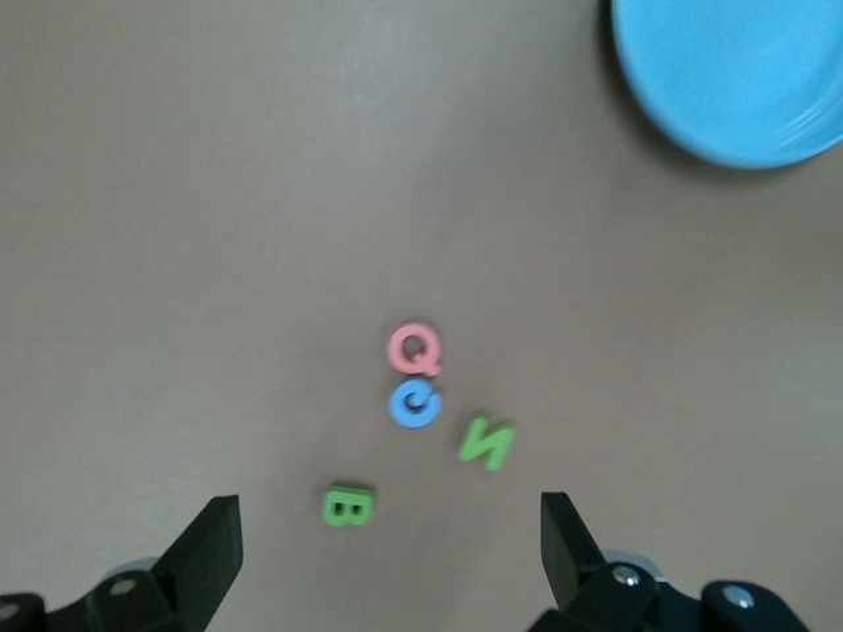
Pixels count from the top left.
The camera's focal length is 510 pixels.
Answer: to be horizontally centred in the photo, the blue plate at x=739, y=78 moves left.
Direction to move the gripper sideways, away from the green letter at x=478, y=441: left.
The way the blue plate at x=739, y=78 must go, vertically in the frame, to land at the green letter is down.
